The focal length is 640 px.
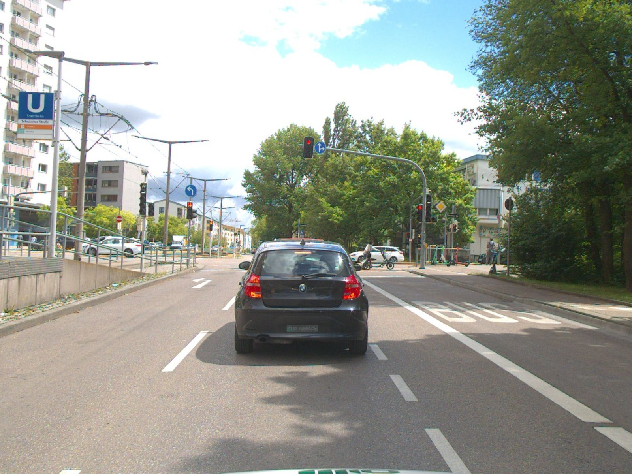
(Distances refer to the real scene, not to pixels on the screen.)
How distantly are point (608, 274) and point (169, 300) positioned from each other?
1561cm

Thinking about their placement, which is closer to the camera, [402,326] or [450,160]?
[402,326]

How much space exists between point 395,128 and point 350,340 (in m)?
66.2

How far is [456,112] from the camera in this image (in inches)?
773

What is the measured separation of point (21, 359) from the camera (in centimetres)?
776

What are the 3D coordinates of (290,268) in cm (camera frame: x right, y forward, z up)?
(-36, 927, -43)

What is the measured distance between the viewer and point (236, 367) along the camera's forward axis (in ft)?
24.5

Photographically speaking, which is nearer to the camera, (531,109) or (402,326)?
(402,326)

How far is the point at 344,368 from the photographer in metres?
7.50

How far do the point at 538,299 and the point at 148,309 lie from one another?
29.7 ft

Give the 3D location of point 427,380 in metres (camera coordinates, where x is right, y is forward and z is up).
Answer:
(1.19, 6.87, -1.47)

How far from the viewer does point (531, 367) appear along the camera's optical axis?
755cm

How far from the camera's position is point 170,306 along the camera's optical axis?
13390 millimetres

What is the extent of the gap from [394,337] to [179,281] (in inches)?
508

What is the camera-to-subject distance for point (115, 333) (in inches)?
381

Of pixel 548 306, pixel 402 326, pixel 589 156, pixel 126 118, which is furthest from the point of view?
pixel 126 118

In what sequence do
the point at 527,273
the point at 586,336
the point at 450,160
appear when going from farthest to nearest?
1. the point at 450,160
2. the point at 527,273
3. the point at 586,336

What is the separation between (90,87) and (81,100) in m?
0.77

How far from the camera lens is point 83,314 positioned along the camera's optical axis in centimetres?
1199

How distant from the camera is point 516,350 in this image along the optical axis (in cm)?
863

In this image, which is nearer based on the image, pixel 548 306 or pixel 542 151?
pixel 548 306

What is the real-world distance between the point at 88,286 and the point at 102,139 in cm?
1854

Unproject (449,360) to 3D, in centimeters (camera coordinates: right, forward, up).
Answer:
(167, 797, -146)
